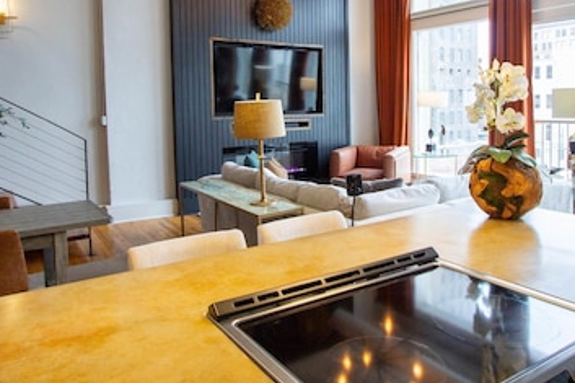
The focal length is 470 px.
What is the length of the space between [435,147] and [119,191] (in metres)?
4.27

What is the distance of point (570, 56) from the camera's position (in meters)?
4.79

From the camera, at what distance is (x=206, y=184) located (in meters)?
4.50

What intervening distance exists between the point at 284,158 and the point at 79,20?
9.97 ft

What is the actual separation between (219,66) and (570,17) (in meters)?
4.14

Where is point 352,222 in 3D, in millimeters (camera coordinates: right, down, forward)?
(408, 180, 2905)

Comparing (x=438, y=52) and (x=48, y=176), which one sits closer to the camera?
(x=48, y=176)

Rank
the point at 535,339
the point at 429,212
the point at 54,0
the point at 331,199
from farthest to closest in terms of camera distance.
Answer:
the point at 54,0 > the point at 331,199 > the point at 429,212 > the point at 535,339

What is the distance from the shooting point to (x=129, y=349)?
977 mm

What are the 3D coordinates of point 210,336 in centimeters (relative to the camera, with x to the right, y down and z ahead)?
(-15, 28, 101)

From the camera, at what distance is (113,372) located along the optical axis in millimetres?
900

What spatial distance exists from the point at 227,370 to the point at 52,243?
7.58 feet

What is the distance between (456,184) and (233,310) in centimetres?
270

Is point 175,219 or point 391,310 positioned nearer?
point 391,310

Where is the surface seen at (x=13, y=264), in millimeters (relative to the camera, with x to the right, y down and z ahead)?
(-1279, 328, 2404)

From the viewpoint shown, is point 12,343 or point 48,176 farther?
point 48,176

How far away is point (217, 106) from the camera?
20.0ft

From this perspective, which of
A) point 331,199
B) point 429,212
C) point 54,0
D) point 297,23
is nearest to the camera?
point 429,212

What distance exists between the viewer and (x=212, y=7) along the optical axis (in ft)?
19.3

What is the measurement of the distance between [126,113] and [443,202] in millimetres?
3996

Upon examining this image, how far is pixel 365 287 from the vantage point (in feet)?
4.11

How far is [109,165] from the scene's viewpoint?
5704 millimetres

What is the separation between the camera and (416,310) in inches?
44.0
